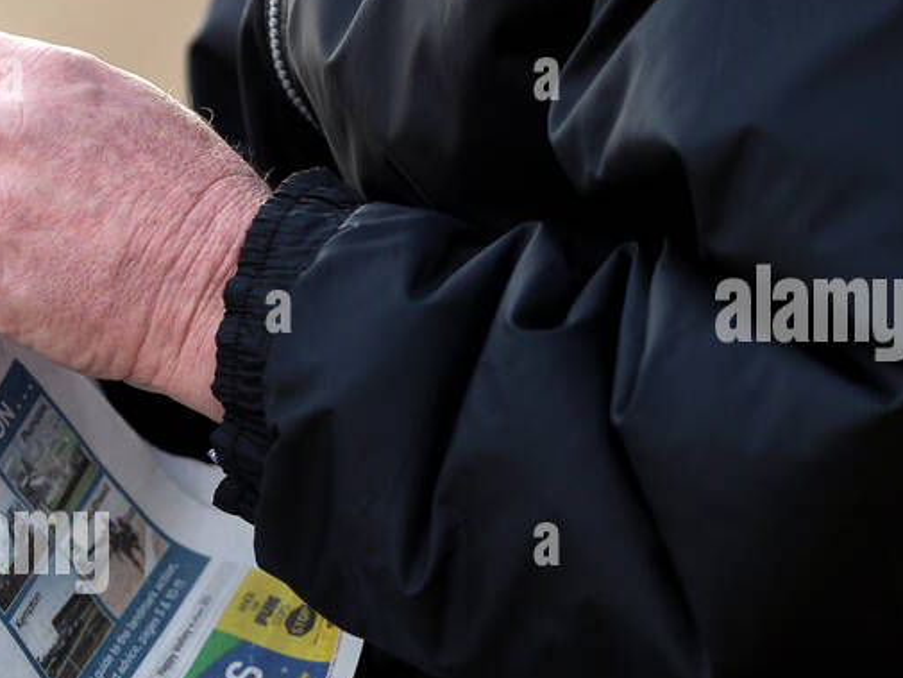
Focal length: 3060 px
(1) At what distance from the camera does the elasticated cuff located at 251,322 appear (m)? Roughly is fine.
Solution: 0.96 m
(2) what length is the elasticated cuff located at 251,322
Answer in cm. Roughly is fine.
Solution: 11 cm
